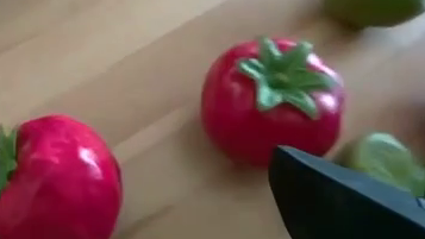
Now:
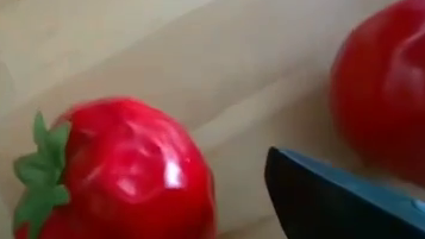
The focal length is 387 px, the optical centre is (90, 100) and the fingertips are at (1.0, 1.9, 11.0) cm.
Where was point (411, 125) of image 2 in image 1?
[239, 125]
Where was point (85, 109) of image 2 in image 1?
[30, 121]
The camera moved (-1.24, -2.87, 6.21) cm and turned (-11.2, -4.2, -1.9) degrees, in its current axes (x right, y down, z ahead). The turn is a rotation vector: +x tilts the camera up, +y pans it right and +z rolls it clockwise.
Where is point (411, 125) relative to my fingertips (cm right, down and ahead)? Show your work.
Match in image 1: (239, 125)
Lens distortion: small
With the camera's turn undone = (239, 125) rotated by (11.2, 4.2, 1.9) degrees = (274, 54)
Shift in x = 274 − 411 = -137 px
Pixels from centre = 274 − 90 = 184 px
Depth = (focal length × move right − pixels from centre × move ahead) ÷ shift = (387 × (-1.24) − 184 × 6.21) ÷ (-137) = (-479.88 − 1142.64) ÷ (-137) = -1622.52 ÷ (-137) = 11.8 cm
Right of the camera = (x − centre x) × depth ÷ focal length = (411 − 90) × 11.8 ÷ 387 = 9.8 cm
Down from the camera = (y − centre y) × depth ÷ focal length = (125 − 100) × 11.8 ÷ 387 = 0.8 cm
Offset = (right, down, depth) − fingertips = (9.8, 0.8, 11.8) − (1.0, 1.9, 11.0) = (8.8, -1.1, 0.8) cm
Between the fingers? no
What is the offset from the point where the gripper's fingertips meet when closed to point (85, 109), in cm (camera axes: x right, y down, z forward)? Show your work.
Match in image 1: (30, 121)
Lens distortion: small
With the camera's turn undone = (30, 121) rotated by (11.2, 4.2, 1.9) degrees = (59, 44)
Shift in y = 44 − 109 = -65 px
Pixels from centre = 44 − 100 = -56 px
Depth = (focal length × move down − pixels from centre × move ahead) ÷ shift = (387 × (-2.87) − (-56) × 6.21) ÷ (-65) = (-1110.69 − (-347.76)) ÷ (-65) = -762.93 ÷ (-65) = 11.7 cm
Right of the camera = (x − centre x) × depth ÷ focal length = (85 − 90) × 11.7 ÷ 387 = -0.2 cm
Down from the camera = (y − centre y) × depth ÷ focal length = (109 − 100) × 11.7 ÷ 387 = 0.3 cm
Offset = (right, down, depth) − fingertips = (-0.2, 0.3, 11.7) − (1.0, 1.9, 11.0) = (-1.2, -1.6, 0.7) cm
Between the fingers? maybe
